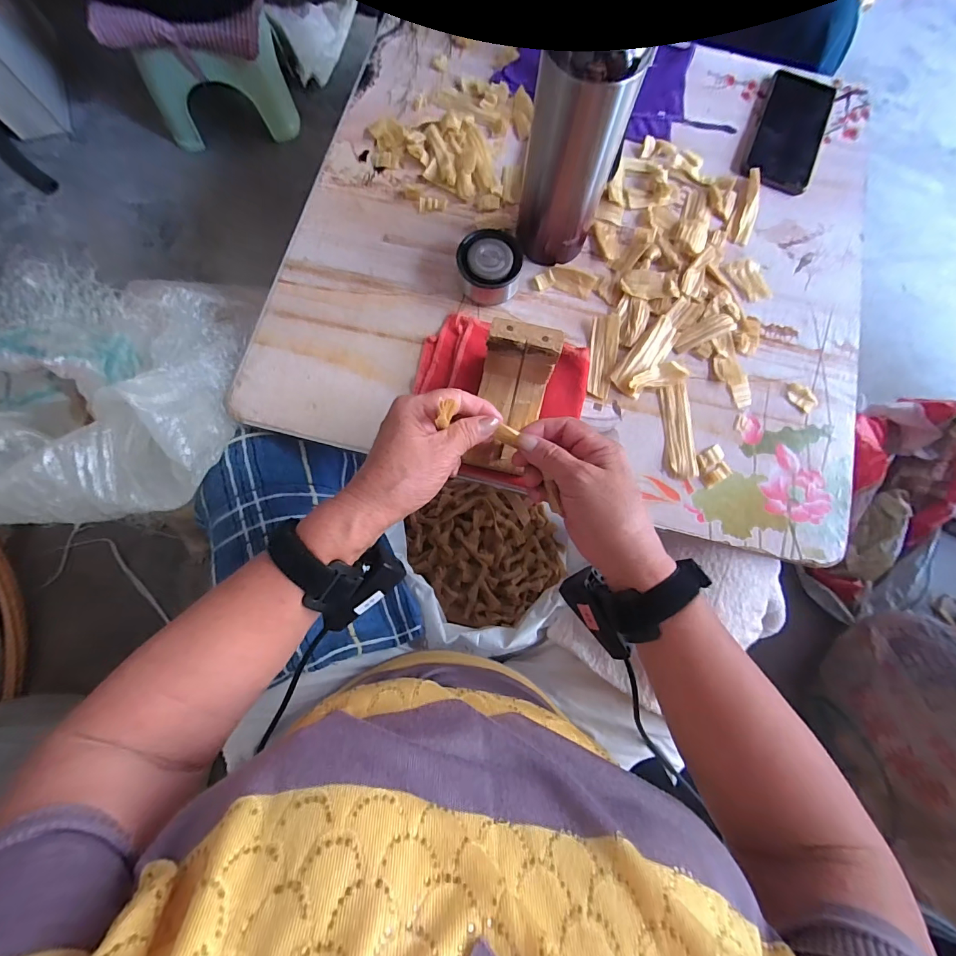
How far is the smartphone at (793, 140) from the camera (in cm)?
49.4
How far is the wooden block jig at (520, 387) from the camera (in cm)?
36.1
